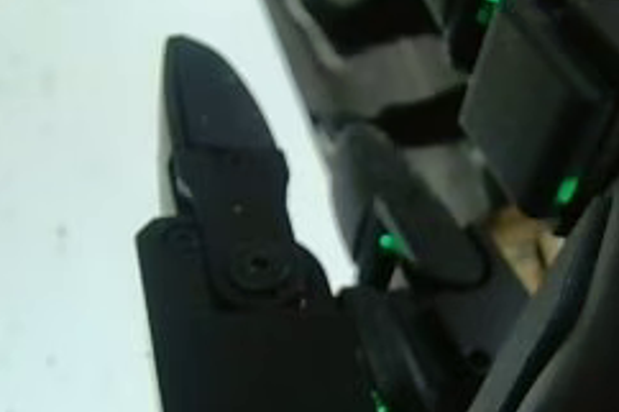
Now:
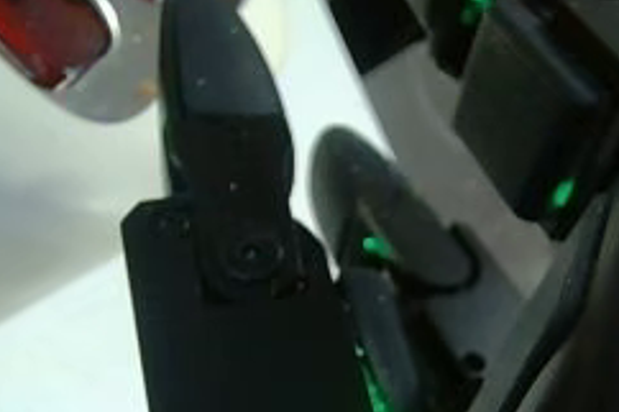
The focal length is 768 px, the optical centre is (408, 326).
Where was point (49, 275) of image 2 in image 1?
out of view
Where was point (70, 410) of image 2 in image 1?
out of view
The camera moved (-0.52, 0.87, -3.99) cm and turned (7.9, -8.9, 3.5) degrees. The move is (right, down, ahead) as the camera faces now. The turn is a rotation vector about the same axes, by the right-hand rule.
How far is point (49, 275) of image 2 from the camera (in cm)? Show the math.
Match in image 1: out of view, so can't triangulate
Estimated depth ≈ 13.8 cm
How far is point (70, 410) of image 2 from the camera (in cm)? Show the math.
Match in image 1: out of view, so can't triangulate
Estimated depth ≈ 28.7 cm
